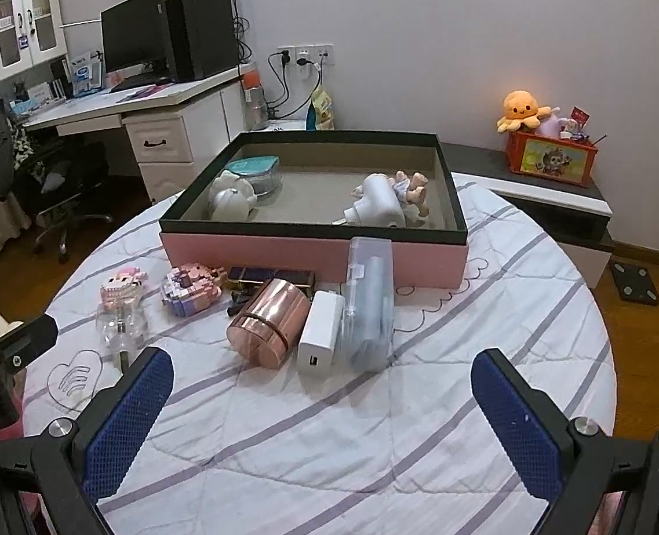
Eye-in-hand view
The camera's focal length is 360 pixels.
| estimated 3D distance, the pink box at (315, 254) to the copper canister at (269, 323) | 9 centimeters. |
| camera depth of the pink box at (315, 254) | 31 centimeters. |
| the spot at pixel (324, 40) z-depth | 125 centimeters. |
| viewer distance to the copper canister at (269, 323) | 24 centimeters. |
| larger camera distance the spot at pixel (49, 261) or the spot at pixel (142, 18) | The spot at pixel (49, 261). |
